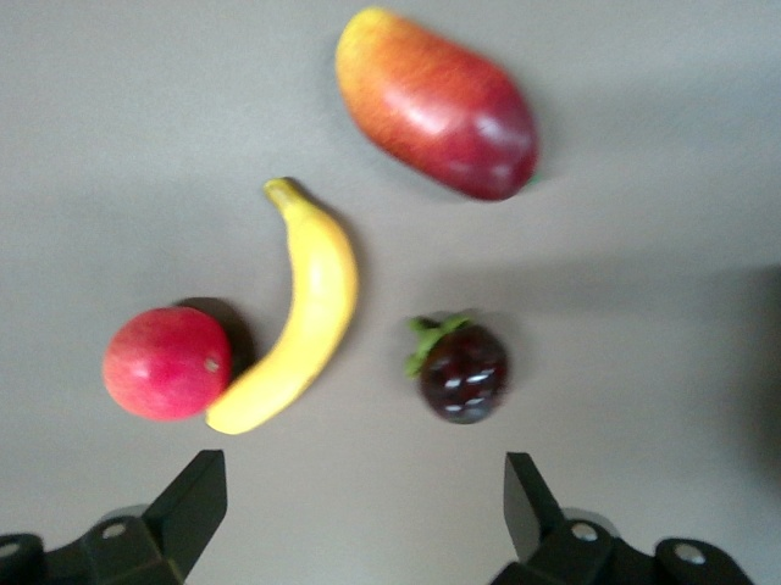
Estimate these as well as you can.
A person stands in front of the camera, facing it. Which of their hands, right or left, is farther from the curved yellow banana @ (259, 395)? left
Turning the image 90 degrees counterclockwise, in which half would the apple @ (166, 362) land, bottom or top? bottom
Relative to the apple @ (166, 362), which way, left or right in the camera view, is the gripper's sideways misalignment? right
